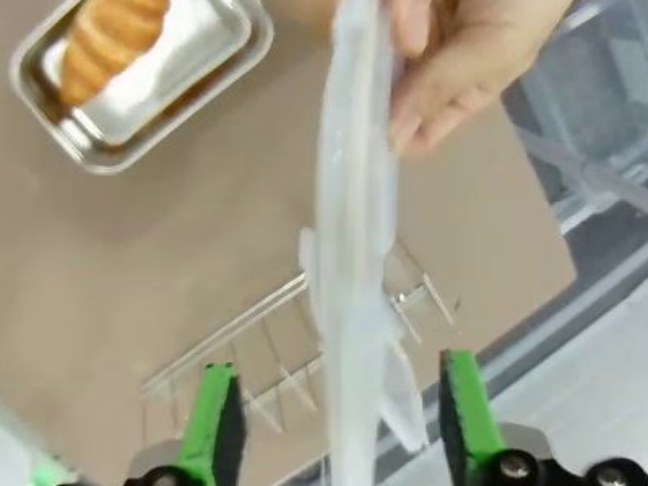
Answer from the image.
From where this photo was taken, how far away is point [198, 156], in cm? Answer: 50
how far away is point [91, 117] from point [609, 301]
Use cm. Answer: 176
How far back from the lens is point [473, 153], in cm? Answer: 56
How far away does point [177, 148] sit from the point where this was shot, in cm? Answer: 50
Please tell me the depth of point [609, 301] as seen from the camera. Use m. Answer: 1.78
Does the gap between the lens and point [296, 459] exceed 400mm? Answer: yep
